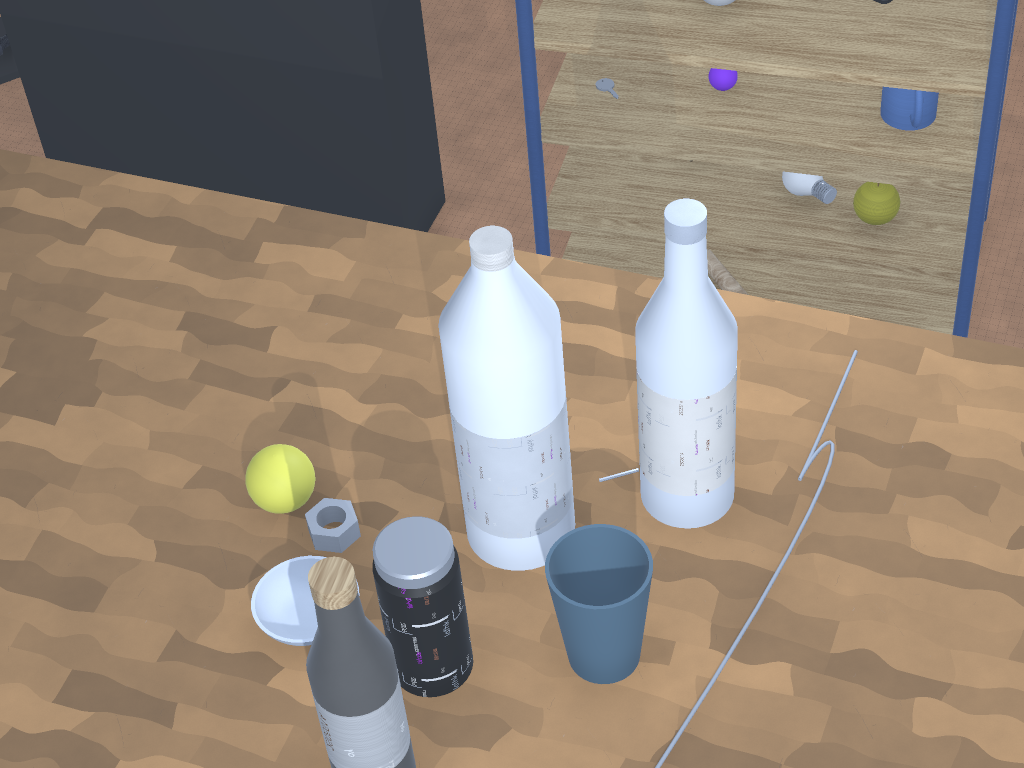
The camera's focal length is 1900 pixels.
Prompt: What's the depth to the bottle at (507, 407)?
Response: Around 1.37 metres.

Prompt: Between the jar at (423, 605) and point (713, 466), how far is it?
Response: Looks like 0.27 metres.

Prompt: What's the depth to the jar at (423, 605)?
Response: Roughly 1.34 metres.

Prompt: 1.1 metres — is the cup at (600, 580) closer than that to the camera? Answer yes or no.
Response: No

